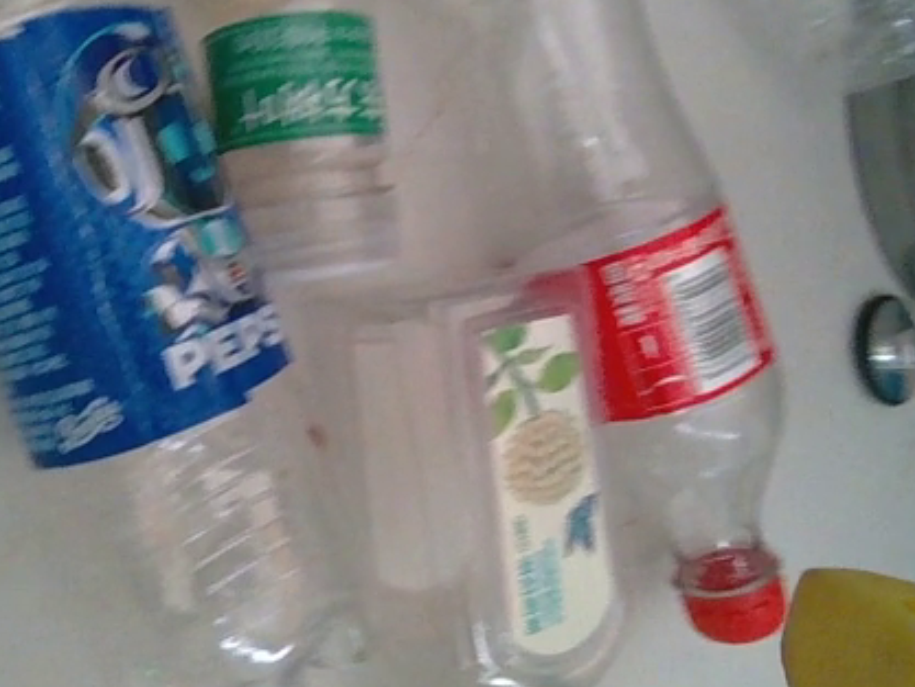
**Question:** Measured from the red-labelled bottle at (668,347), is the green-capped bottle at (529,519) up or down in the camera frame?
(A) up
(B) down
**Answer:** (B)

**Question:** Relative to the Pepsi bottle at (91,244), is the red-labelled bottle at (668,347) on the left or the right in the image?
(A) right
(B) left
**Answer:** (A)

**Question:** Determine whether the green-capped bottle at (529,519) lies to the right or left of the gripper in image coordinates.
(A) right
(B) left
**Answer:** (A)

